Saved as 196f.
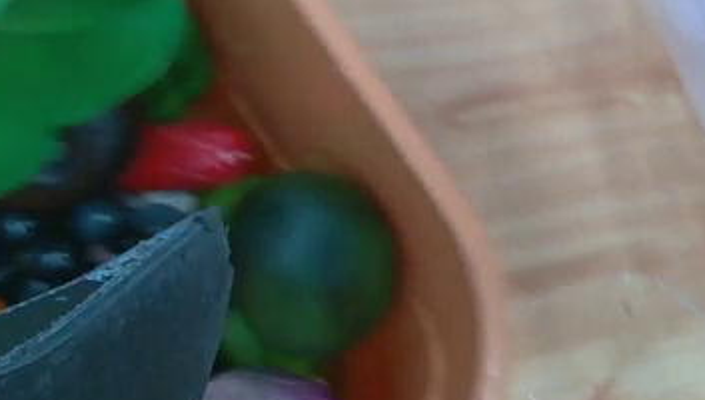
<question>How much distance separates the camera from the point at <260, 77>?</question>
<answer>332 millimeters</answer>
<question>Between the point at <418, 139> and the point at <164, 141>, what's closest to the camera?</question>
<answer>the point at <418, 139></answer>
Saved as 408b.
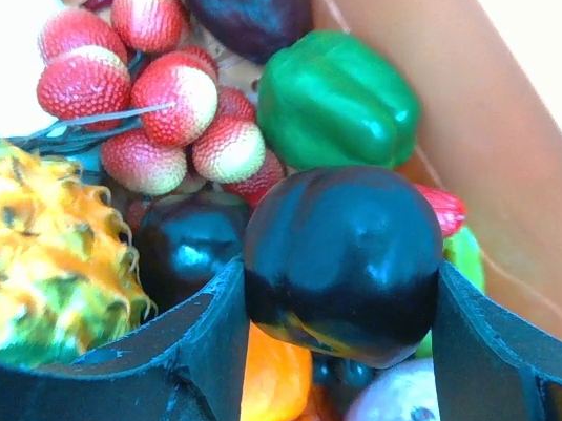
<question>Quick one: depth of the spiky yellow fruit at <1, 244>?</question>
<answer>155 millimeters</answer>
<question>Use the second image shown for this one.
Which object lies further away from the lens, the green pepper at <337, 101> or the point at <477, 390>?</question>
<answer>the green pepper at <337, 101></answer>
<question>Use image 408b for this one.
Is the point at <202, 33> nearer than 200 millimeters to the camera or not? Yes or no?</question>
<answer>no</answer>
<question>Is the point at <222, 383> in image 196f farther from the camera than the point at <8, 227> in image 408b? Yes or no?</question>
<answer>yes</answer>
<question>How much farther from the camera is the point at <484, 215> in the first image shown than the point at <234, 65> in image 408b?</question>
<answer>132 millimeters</answer>
